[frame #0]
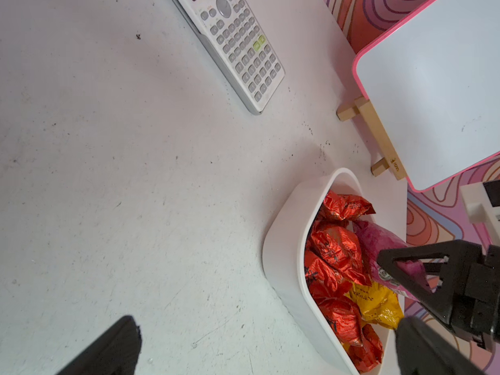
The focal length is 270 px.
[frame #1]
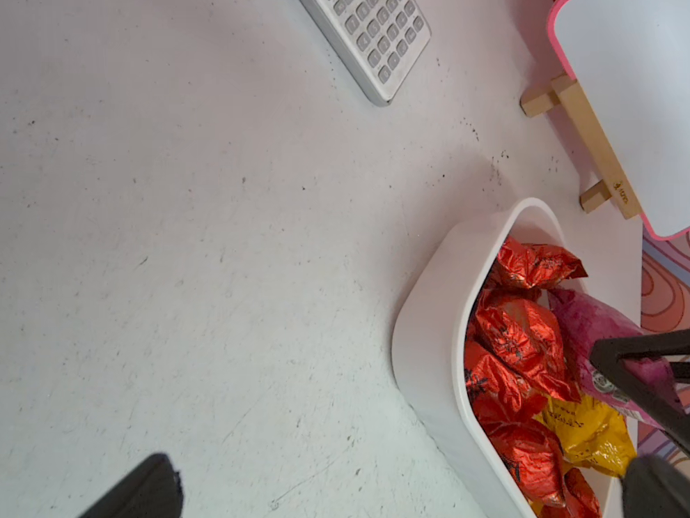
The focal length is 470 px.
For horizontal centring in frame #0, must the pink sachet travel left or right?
left
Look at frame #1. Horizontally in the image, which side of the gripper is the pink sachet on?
right
